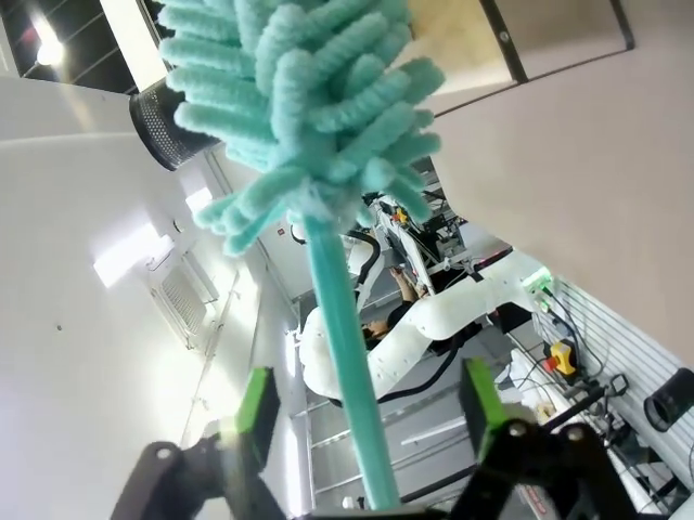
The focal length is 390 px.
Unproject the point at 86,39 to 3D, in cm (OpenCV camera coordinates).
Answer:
(-434.5, -379.8, 461.8)

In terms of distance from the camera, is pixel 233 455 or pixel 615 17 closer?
pixel 233 455

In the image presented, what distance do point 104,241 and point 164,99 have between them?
2.569m

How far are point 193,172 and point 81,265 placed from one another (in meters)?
3.186

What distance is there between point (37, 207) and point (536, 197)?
7.980 ft

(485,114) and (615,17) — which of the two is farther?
(485,114)

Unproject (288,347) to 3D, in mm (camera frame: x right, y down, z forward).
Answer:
(-842, 1132, 5448)

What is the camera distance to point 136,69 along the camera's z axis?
16.664 feet

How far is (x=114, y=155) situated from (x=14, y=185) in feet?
4.736

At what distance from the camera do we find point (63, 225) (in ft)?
6.412

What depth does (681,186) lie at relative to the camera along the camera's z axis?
0.923 ft

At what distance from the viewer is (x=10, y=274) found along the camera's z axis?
54.83 inches

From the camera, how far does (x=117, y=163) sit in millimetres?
2938

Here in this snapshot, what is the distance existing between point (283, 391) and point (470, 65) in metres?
4.519

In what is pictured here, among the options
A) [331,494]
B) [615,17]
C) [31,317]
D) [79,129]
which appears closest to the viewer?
[615,17]

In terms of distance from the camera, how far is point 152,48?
502.7cm

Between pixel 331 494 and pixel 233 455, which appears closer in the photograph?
pixel 233 455

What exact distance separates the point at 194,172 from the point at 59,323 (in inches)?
145.35

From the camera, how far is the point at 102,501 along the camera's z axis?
4.321 feet

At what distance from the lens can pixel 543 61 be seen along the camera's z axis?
15.78 inches

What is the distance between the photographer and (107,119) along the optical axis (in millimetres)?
3003

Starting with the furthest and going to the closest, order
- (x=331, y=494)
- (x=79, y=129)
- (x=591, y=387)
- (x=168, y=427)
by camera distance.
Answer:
1. (x=331, y=494)
2. (x=79, y=129)
3. (x=168, y=427)
4. (x=591, y=387)

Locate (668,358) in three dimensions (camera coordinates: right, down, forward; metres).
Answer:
(0.621, 0.174, 0.559)
